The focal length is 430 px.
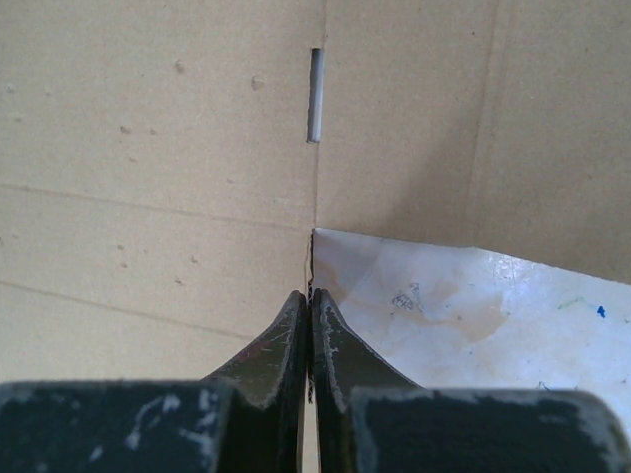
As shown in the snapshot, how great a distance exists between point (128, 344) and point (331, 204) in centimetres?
12.2

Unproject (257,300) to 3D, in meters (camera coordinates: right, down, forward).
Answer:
(-0.023, 0.026, 0.173)

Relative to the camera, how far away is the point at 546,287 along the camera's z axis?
5.55 inches

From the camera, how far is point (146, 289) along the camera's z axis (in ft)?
0.623

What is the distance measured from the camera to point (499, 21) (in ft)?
0.398

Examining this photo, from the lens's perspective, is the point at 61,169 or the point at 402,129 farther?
the point at 61,169

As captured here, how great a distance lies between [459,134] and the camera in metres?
0.133

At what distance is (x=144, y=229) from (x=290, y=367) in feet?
0.399

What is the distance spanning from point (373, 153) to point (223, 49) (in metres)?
0.063

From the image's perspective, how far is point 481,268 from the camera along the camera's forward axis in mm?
145

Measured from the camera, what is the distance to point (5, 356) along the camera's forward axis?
0.231 m

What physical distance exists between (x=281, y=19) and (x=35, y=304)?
0.588 ft

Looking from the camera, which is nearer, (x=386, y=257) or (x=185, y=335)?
(x=386, y=257)

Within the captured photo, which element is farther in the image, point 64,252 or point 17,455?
point 64,252

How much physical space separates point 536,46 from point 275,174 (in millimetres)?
90

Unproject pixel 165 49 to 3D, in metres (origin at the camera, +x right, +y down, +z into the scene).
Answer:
(-0.054, -0.067, 0.156)

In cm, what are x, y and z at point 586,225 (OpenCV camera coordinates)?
(8.3, -0.3, 13.0)

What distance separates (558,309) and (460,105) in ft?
0.245

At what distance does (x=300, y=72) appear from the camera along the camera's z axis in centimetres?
14.3

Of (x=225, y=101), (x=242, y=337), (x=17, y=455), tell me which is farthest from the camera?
(x=242, y=337)

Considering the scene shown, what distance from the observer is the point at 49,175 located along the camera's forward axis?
189 millimetres

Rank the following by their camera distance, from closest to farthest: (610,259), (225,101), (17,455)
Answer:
(17,455), (610,259), (225,101)

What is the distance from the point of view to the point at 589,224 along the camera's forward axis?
0.424ft
